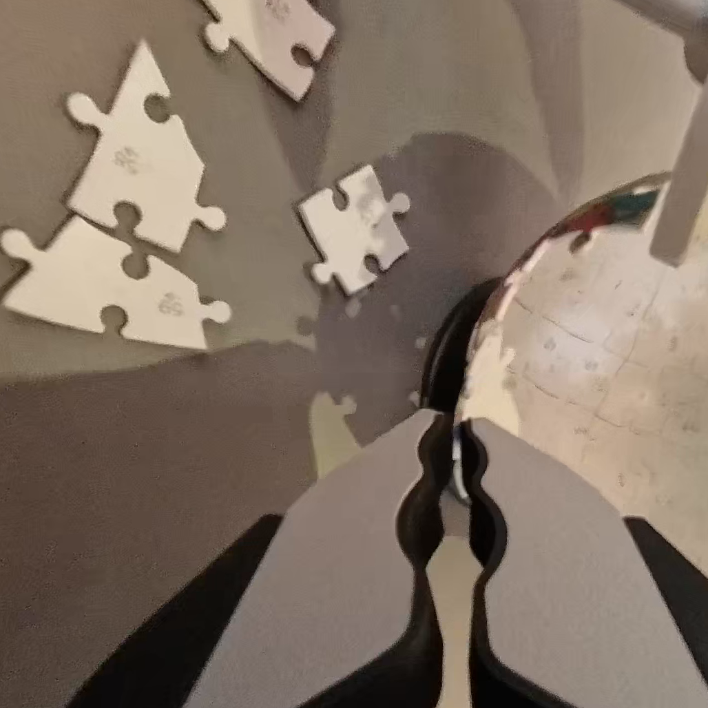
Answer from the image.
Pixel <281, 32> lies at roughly 16.8 cm from the camera.
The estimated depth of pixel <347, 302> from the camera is 17.7 cm.
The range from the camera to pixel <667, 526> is 13.9 cm.
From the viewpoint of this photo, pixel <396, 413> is 18.4 cm away.
